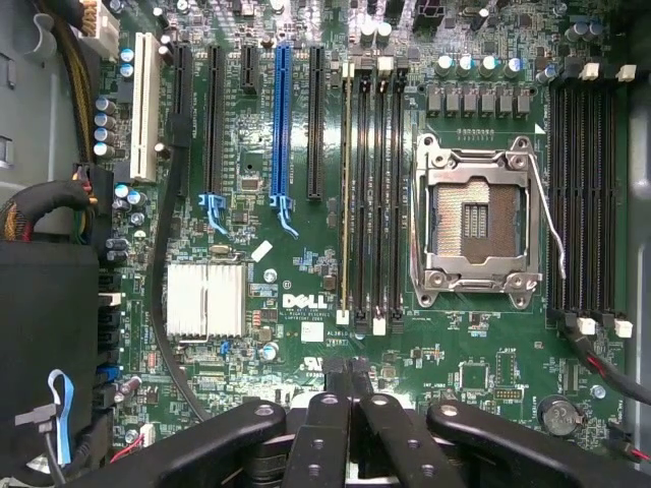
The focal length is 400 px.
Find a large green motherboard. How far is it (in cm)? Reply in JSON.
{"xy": [486, 350], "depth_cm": 23.6}
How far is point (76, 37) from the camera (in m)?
0.22
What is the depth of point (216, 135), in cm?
23.8
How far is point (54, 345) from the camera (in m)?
0.18
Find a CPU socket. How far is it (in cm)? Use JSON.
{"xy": [475, 200], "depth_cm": 23.5}
